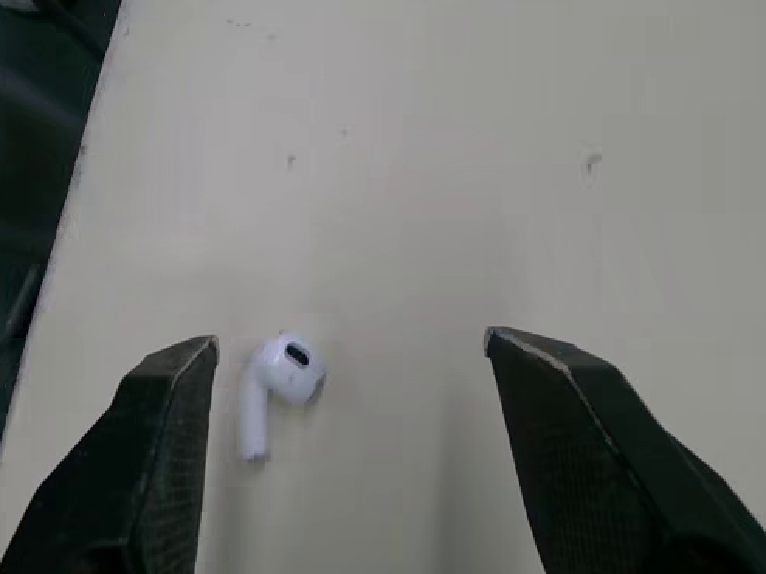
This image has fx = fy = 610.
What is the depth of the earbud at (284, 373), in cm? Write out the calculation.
True size ≈ 2.8 cm
Endpoints: (239, 430), (309, 343)
Apparent size = √((309 - 239)² + (430 - 343)²) = 112 px
Depth = focal length × true size / apparent size = 610 × 2.8 / 112 = 15.2 cm
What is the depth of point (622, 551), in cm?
6.3
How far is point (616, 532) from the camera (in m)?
0.064
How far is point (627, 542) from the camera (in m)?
0.062
